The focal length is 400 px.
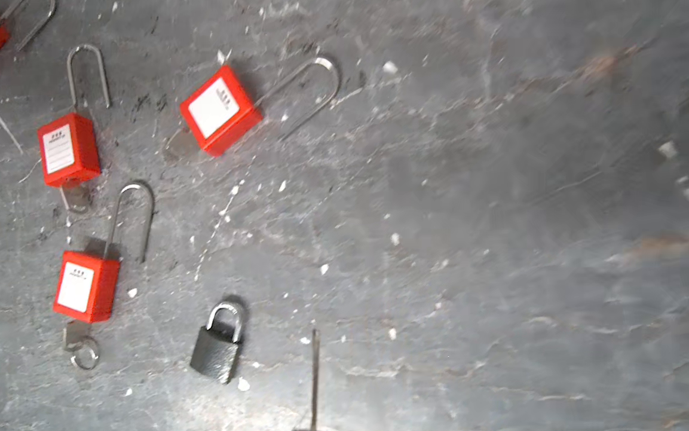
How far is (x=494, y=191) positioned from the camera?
0.254 metres

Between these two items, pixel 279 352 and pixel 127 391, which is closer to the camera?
pixel 279 352

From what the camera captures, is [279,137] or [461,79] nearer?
[461,79]

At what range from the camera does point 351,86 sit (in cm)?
27.9

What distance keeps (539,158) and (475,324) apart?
0.099m

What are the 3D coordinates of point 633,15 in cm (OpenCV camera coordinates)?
(16.1, -10.4, 24.9)

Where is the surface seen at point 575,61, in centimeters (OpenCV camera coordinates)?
(13.3, -8.2, 25.3)

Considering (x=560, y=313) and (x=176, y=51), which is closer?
(x=560, y=313)

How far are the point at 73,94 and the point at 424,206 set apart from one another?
0.979 ft

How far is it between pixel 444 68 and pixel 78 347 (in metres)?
0.334

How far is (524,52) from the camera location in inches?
10.20

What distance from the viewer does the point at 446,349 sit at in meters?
0.250

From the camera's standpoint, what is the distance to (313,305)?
269 millimetres

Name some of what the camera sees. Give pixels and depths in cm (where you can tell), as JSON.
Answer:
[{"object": "black padlock", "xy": [219, 344], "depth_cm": 26.7}, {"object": "key", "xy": [314, 381]}, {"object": "counter", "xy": [569, 257], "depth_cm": 24.2}]

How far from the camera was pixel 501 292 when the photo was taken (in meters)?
0.247

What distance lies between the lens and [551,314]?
241 millimetres

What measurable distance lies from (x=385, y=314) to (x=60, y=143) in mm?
276

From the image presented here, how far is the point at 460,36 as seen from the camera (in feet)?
0.879
